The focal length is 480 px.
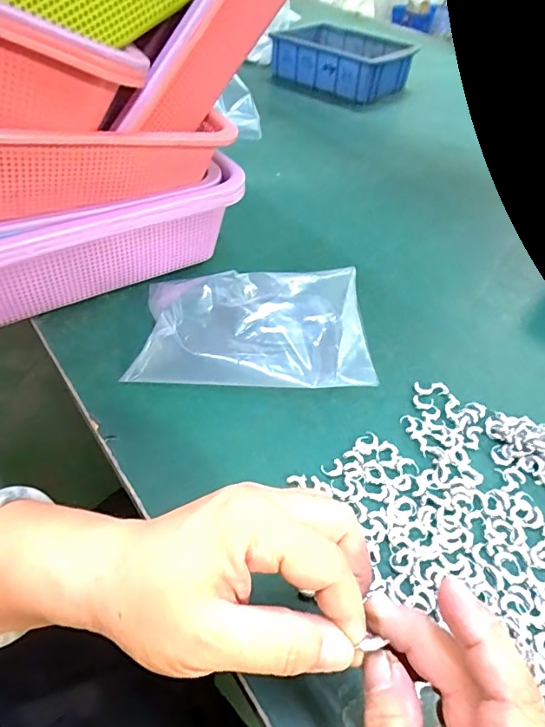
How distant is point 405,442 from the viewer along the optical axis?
0.347m

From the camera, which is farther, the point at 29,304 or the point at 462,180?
the point at 462,180

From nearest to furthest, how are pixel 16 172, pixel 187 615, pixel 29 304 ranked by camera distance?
pixel 187 615 < pixel 16 172 < pixel 29 304

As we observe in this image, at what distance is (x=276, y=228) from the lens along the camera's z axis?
1.796 feet

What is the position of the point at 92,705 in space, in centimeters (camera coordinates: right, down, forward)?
(-9.6, 18.3, 25.8)

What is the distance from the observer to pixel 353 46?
3.302ft

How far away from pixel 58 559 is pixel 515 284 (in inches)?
19.84

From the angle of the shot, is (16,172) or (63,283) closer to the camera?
(16,172)

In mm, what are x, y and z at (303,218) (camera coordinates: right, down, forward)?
(37, -172, 571)

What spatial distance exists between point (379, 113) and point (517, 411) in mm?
709

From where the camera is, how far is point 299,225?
559mm

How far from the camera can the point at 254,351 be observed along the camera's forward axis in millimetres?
376

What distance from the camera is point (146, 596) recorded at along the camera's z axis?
173 mm

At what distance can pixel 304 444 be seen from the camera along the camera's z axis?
1.112 feet

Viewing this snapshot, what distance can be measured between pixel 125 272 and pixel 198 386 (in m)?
0.142

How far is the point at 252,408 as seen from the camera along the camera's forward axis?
0.359 m

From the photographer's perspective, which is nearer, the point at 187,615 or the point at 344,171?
the point at 187,615

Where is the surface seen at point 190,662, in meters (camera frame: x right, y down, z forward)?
(-0.028, 0.104, 0.167)

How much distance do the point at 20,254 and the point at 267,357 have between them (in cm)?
19.2

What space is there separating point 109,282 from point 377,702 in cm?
37.3

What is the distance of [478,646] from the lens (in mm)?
161

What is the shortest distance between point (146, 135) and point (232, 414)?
212 millimetres

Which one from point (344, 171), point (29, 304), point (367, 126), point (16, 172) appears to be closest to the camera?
point (16, 172)
